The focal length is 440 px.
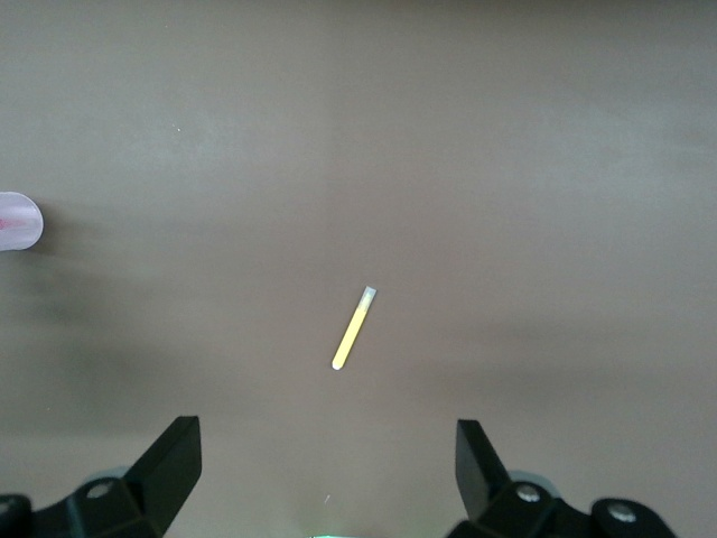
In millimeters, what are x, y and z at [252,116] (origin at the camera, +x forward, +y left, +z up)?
(606, 152, 217)

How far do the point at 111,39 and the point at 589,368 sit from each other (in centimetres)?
83.7

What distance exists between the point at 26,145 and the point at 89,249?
0.168 m

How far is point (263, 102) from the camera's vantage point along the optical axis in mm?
603

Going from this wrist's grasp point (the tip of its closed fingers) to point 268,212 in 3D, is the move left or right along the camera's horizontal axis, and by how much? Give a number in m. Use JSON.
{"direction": "left", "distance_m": 0.123}

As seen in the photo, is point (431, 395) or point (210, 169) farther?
point (431, 395)

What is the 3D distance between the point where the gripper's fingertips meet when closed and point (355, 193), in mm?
486

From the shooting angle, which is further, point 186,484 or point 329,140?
point 329,140

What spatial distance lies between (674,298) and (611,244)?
5.10 inches

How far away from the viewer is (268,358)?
2.143 feet

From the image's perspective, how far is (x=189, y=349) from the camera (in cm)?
65.2

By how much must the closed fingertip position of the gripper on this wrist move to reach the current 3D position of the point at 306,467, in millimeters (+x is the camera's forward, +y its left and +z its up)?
(513, 75, -250)

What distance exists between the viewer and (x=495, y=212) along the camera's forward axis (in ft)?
2.043

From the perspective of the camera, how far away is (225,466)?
2.222ft

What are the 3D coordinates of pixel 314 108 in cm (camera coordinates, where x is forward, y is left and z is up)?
(60.4, 6.6, 22.7)

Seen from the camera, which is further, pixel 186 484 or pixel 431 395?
pixel 431 395

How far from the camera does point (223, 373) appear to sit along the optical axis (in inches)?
25.85

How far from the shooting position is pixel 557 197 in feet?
2.032

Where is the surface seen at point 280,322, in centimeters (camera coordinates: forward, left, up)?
(64.5, 12.0, -7.7)

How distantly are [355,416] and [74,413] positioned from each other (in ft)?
1.432

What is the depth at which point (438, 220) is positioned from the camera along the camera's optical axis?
2.048 feet

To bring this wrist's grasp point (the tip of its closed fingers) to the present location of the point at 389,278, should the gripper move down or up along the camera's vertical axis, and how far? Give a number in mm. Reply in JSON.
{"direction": "up", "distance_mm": 48}

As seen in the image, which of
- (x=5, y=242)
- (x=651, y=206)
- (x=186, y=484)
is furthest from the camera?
(x=651, y=206)

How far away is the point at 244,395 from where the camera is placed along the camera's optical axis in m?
0.661

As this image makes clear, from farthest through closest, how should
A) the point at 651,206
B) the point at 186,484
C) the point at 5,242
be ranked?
the point at 651,206, the point at 5,242, the point at 186,484

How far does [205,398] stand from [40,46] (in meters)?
0.549

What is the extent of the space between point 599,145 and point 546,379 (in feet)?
1.151
